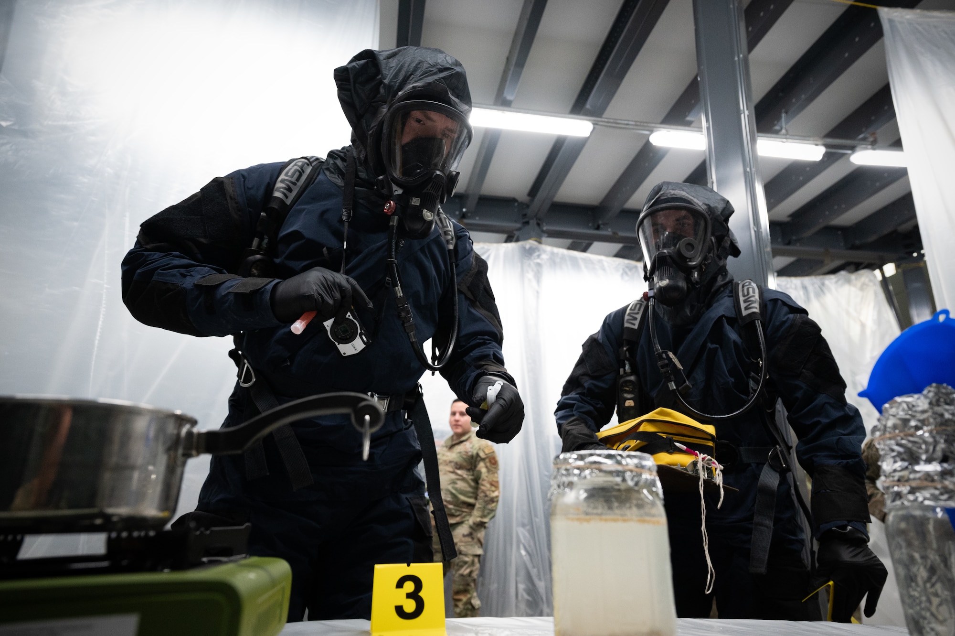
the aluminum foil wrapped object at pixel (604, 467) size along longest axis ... 0.10m
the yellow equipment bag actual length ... 0.26m
